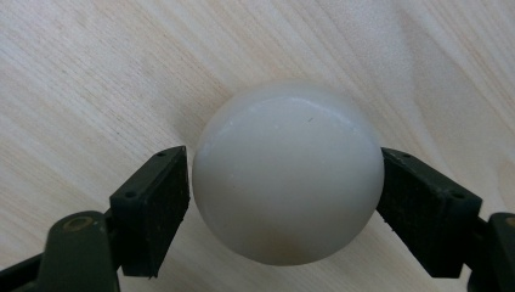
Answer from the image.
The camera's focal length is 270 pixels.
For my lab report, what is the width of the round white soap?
5.8 centimeters.

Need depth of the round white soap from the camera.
7.6 centimeters.

